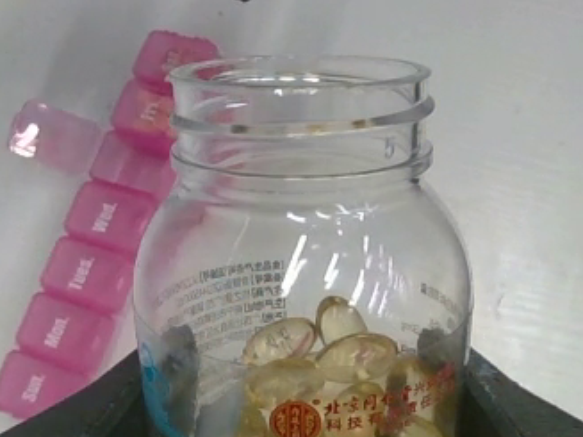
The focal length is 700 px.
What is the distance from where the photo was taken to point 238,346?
0.302ft

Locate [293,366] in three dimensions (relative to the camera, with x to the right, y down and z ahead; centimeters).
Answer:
(0.0, 1.9, 8.9)

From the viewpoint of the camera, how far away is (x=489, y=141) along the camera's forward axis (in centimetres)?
32.4

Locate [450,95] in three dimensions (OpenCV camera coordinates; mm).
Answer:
(76, -58, 336)

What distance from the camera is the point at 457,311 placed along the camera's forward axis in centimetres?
10.1

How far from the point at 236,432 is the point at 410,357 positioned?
25mm

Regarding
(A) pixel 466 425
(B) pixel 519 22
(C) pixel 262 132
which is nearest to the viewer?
(C) pixel 262 132

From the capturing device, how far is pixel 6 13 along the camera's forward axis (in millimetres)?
415

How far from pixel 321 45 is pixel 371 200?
28.3 centimetres

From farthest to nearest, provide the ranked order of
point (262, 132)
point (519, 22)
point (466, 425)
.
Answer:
point (519, 22) > point (466, 425) > point (262, 132)

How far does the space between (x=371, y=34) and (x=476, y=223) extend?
0.113 meters

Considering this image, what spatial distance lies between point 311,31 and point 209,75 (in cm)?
28.5

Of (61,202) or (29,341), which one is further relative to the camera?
(61,202)

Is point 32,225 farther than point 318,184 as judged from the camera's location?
Yes

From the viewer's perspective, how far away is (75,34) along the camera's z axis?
399mm

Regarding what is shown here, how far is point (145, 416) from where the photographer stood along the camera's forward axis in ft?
0.354

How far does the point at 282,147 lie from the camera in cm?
8.8

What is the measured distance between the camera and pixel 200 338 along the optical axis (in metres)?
0.095

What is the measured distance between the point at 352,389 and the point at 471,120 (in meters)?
0.261

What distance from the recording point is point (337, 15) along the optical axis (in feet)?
1.197

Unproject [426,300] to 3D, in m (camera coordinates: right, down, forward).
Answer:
(0.019, 0.011, 0.095)

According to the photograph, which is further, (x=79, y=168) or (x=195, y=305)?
(x=79, y=168)
